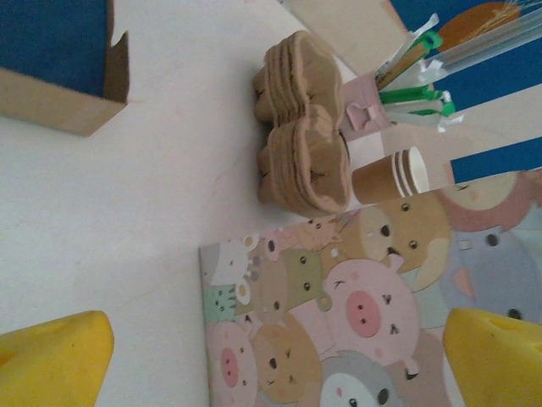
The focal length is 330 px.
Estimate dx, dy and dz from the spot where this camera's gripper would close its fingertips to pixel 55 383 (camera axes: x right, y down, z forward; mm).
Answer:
(-49, 5, -21)

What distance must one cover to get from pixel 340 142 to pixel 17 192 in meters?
0.33

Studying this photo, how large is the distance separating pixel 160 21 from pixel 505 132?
2.398ft

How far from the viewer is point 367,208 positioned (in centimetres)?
20.5

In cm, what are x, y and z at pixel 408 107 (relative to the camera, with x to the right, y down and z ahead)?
(18.2, -12.7, 44.0)

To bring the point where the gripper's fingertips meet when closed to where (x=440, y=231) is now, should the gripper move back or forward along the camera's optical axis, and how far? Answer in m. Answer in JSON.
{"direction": "forward", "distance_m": 0.085}

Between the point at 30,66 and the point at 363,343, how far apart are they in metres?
0.27

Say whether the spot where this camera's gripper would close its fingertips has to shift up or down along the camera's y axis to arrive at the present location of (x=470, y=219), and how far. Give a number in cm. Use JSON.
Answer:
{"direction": "up", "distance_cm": 2.7}

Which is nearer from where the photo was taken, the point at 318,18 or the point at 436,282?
the point at 436,282

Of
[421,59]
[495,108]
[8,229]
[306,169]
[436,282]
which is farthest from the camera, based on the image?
[495,108]

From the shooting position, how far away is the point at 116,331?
23.5cm

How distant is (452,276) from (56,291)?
237 mm

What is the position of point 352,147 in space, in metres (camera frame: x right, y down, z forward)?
(0.159, -0.109, 0.652)

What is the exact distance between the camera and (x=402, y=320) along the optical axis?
18.6cm

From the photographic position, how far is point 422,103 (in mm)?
417

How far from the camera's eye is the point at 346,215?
0.21 m

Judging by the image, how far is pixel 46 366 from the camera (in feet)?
0.23

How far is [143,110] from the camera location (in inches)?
11.58

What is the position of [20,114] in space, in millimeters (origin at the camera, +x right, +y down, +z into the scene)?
(-157, -56, 206)

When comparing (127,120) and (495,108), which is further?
(495,108)

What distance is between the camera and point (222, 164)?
1.171 ft

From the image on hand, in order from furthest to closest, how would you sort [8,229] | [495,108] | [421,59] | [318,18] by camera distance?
[495,108]
[318,18]
[421,59]
[8,229]

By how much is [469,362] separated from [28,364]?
100 mm

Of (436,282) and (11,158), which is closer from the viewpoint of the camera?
(436,282)

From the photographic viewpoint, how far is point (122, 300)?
0.24m

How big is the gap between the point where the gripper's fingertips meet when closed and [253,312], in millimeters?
169

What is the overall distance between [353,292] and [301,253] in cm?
4.5
